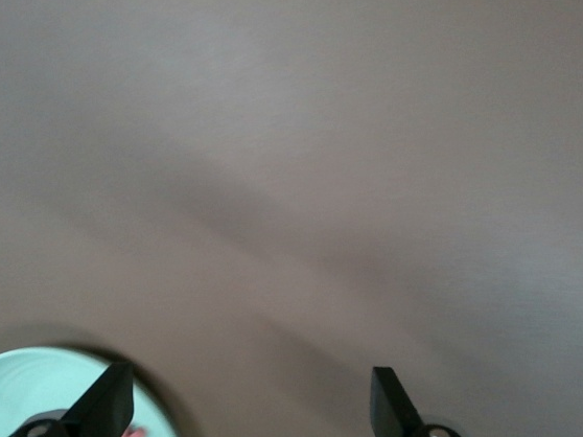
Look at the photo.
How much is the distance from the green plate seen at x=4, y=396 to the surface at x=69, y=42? ~271 millimetres.
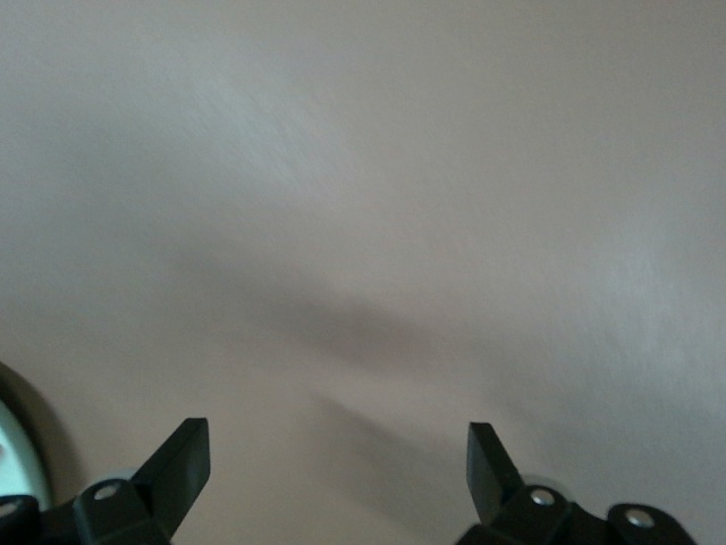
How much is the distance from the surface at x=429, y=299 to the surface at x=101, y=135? ~190 millimetres.
